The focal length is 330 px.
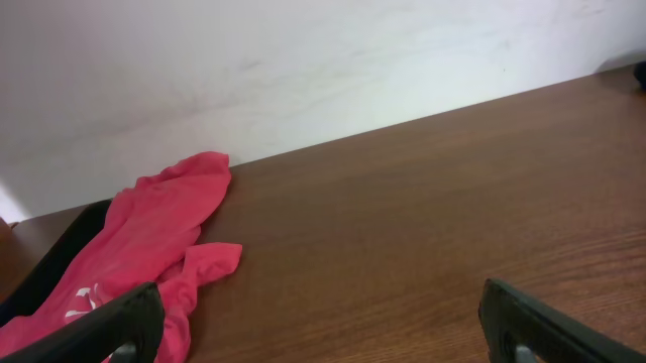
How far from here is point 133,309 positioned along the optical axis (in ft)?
0.265

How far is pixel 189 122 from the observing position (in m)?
0.582

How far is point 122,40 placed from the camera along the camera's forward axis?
0.507 m

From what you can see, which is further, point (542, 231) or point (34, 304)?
point (34, 304)

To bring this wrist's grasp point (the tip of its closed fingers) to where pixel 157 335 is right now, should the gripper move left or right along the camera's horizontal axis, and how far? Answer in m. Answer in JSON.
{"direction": "left", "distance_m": 0.046}

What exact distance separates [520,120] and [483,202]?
24.1 centimetres

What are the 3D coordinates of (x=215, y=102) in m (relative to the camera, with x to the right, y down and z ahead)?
(-0.189, -0.139, 0.570)

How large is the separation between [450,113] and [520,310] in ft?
1.945

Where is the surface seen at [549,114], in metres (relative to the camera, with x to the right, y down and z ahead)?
(0.367, -0.110, 0.528)

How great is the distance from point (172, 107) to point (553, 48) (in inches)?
27.37

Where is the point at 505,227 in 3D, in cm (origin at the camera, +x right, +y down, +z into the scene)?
(18.7, 4.7, 33.7)

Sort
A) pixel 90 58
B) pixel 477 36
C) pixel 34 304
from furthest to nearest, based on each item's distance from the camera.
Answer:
pixel 477 36
pixel 90 58
pixel 34 304

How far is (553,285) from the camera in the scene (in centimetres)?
26.9

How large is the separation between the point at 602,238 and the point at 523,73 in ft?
1.383

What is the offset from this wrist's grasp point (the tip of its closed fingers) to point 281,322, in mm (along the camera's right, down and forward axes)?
(-38, 94, 203)

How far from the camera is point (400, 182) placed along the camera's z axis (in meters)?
0.456

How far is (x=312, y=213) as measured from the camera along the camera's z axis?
1.435 ft

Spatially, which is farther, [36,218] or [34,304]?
[36,218]

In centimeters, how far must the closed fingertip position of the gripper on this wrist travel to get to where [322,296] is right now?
23.1

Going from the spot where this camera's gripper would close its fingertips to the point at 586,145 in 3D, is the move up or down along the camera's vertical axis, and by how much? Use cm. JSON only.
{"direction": "up", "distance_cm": 8.2}

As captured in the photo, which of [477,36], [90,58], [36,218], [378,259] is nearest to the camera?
[378,259]

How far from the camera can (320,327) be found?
0.285 m

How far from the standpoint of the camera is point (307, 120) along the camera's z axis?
23.87 inches

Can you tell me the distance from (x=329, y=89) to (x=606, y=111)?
435mm

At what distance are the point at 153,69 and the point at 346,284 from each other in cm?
46.6

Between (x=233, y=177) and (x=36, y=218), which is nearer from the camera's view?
(x=233, y=177)

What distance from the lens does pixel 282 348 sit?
0.276m
